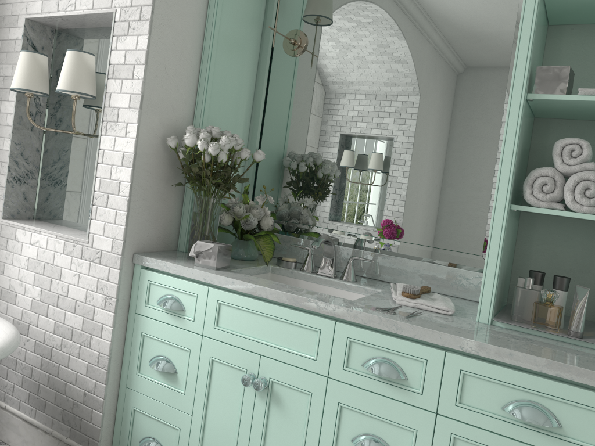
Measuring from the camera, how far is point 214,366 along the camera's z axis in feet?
7.11

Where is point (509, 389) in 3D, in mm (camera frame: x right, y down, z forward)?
(663, 589, 1607)

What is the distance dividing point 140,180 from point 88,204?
530 mm

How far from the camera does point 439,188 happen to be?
2.44 metres

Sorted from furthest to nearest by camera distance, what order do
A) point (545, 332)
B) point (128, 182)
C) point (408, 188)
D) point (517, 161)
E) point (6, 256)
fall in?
1. point (6, 256)
2. point (408, 188)
3. point (128, 182)
4. point (517, 161)
5. point (545, 332)

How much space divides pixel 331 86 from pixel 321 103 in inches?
4.1

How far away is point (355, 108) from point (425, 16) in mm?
553

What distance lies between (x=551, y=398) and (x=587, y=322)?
68cm

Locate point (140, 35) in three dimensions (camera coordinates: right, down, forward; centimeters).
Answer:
(-71, -76, 234)

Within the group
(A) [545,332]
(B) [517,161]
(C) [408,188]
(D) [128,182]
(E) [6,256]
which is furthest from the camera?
(E) [6,256]

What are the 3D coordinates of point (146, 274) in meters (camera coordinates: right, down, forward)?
(-0.69, 0.34, 2.37)

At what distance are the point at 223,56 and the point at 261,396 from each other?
1.68 meters

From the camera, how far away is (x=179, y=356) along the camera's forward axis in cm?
226

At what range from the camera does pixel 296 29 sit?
284 cm

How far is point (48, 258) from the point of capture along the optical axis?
8.50 feet

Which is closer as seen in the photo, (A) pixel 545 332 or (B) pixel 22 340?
(A) pixel 545 332

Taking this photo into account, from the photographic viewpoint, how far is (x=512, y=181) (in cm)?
189

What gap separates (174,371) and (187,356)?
10 centimetres

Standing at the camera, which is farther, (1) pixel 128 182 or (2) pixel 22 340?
(2) pixel 22 340

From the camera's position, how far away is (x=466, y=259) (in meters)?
2.36

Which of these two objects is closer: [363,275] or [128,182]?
[128,182]

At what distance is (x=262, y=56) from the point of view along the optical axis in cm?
295

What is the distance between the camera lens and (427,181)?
2474mm
